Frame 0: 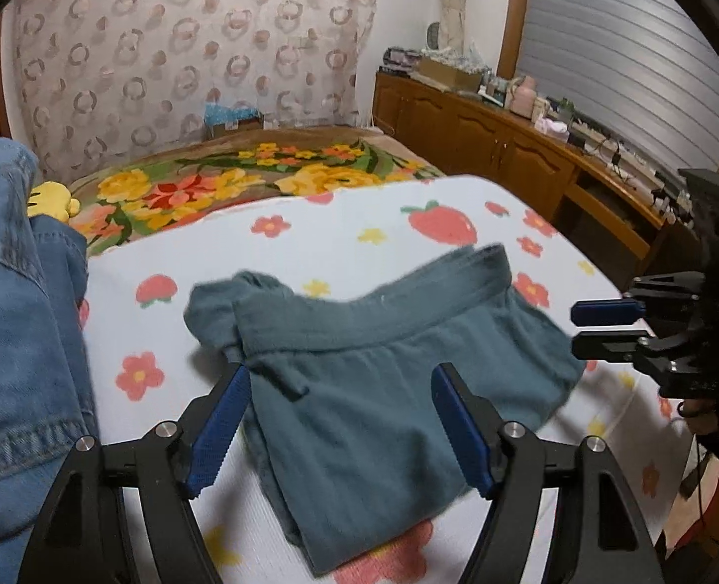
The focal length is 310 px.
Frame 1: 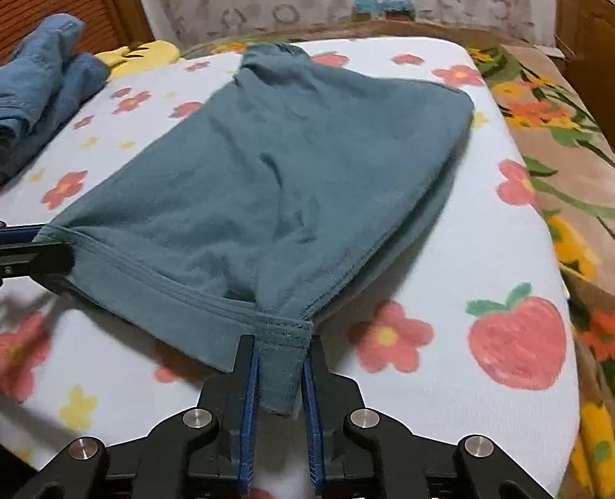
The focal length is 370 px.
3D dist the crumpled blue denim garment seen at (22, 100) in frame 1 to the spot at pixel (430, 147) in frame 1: 37.3cm
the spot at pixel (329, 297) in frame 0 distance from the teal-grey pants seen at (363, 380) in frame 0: 7.5cm
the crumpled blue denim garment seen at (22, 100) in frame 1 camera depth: 27.6cm
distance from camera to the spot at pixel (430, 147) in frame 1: 19.3cm
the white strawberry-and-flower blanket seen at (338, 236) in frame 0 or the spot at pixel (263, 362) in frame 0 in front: The spot at pixel (263, 362) in frame 0
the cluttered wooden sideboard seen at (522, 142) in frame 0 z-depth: 110.4cm
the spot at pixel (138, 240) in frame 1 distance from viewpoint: 17.7cm
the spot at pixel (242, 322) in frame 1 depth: 13.7cm
